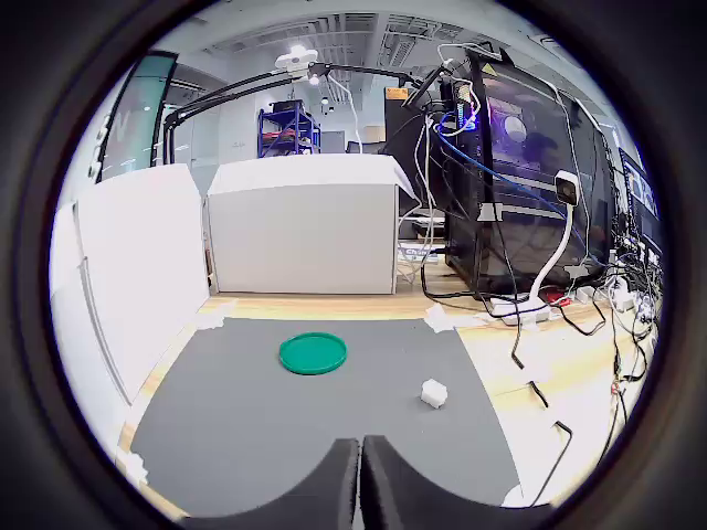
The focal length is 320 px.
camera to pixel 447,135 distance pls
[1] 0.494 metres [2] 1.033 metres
1
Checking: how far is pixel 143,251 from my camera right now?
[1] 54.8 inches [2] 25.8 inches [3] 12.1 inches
3
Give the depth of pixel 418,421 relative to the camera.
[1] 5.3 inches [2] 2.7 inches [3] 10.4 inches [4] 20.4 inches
3
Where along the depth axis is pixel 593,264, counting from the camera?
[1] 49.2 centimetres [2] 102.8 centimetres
1
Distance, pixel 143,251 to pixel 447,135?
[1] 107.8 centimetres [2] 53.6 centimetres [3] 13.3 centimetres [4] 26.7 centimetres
2
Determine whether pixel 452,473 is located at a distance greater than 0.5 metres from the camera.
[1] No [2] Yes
1
